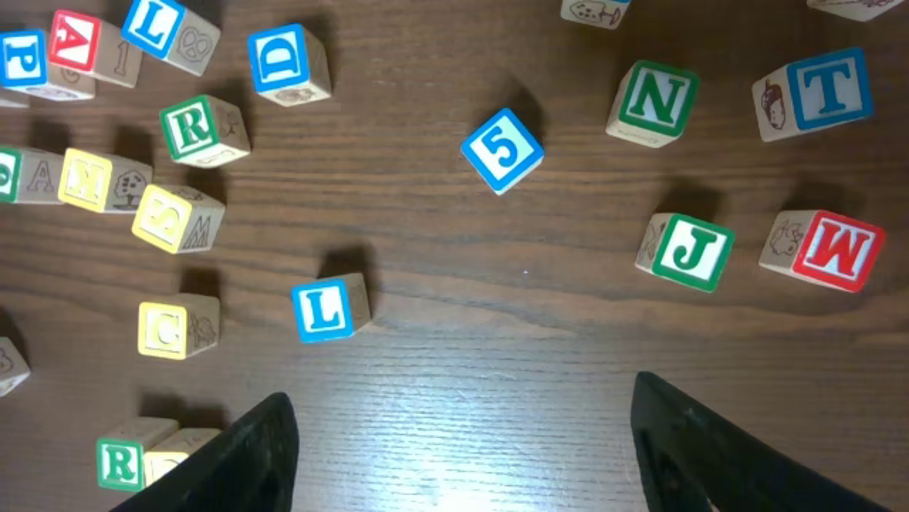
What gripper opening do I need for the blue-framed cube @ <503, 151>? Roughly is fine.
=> It's about 0.03 metres across.
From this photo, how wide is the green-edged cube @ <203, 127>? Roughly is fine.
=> 0.04 metres wide.
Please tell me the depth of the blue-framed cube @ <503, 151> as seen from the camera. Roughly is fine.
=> Maybe 0.22 metres.
